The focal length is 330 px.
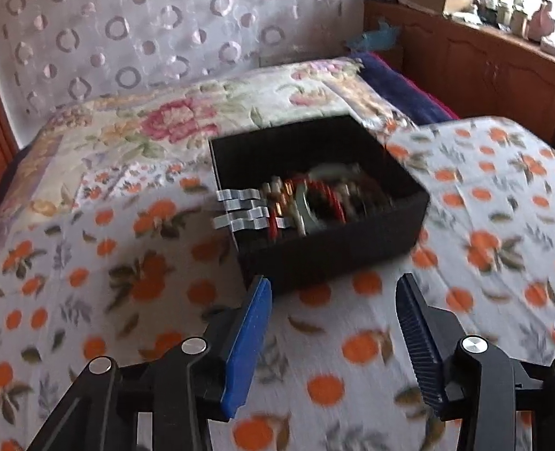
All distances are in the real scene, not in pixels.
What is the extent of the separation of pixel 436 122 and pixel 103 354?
102.4 centimetres

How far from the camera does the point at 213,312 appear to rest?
214 millimetres

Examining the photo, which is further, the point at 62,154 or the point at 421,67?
the point at 421,67

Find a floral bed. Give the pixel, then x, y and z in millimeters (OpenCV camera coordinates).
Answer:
(185,115), at (-321, -360, 1037)

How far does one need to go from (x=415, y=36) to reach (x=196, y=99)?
1279 millimetres

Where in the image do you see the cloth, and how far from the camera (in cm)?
(495, 211), 25.2 cm

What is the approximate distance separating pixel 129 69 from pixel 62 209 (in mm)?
1393

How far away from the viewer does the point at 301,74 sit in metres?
1.204

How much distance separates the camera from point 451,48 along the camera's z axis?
130.6 centimetres

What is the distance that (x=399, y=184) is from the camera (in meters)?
0.223

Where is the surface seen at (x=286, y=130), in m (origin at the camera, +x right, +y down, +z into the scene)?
(0.006, -0.080, 0.273)

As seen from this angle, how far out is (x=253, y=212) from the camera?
0.205 metres

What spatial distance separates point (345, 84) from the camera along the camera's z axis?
1131 mm

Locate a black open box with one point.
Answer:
(330, 222)

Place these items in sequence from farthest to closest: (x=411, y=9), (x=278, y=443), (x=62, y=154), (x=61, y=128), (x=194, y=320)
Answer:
(x=411, y=9) → (x=61, y=128) → (x=62, y=154) → (x=194, y=320) → (x=278, y=443)

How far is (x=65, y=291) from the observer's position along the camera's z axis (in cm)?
23.1

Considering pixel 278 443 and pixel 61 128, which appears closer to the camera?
pixel 278 443

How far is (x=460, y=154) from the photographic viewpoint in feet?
1.041

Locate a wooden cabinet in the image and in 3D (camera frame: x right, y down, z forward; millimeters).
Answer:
(522, 71), at (993, -635, 968)

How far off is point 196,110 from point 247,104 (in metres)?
0.177

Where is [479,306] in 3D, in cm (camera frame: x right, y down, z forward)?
(13.6, 5.9, 19.1)
